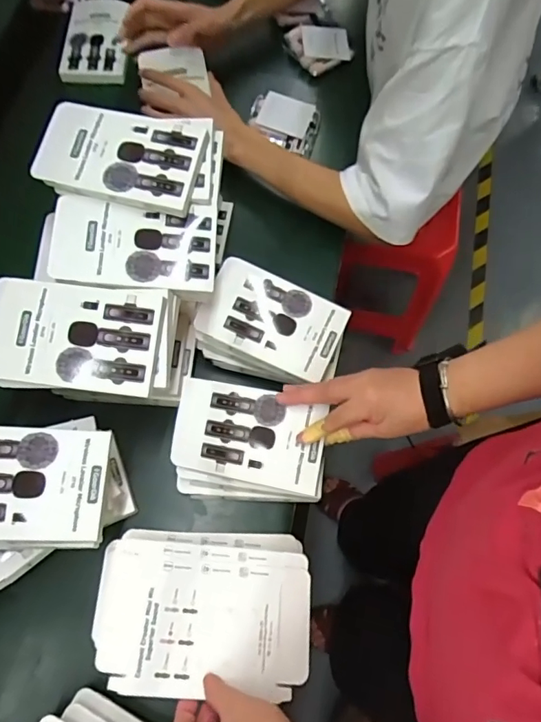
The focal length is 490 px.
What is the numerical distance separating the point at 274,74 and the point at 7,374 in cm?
65.1

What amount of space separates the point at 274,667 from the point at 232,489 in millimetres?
182

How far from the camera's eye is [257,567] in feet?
1.650

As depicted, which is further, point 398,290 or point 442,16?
point 398,290

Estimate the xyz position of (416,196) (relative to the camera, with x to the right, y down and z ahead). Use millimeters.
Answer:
(179, -201, 603)

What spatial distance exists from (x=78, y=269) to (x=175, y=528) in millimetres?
307

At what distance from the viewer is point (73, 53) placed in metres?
0.790

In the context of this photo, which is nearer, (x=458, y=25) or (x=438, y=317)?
(x=458, y=25)

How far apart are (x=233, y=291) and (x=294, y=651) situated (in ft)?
1.270

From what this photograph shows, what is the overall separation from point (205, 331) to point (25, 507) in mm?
263

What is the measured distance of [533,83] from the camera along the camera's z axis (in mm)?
1890

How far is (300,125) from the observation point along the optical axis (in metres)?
0.790

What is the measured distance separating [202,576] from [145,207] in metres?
0.384

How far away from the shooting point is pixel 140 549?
49.6 cm

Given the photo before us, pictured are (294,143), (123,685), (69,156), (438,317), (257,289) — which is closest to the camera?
(123,685)

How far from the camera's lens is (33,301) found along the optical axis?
48.2cm

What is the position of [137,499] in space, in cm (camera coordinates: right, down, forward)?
(-15.7, 16.3, 58.1)

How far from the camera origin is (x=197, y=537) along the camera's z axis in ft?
1.825

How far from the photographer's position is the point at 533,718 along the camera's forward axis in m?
0.260

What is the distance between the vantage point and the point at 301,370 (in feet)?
1.872

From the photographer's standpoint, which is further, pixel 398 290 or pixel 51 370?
pixel 398 290

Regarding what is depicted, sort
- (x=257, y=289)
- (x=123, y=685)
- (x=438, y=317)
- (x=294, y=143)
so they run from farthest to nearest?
1. (x=438, y=317)
2. (x=294, y=143)
3. (x=257, y=289)
4. (x=123, y=685)

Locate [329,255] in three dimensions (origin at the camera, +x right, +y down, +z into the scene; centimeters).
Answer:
(8.6, -15.5, 72.2)
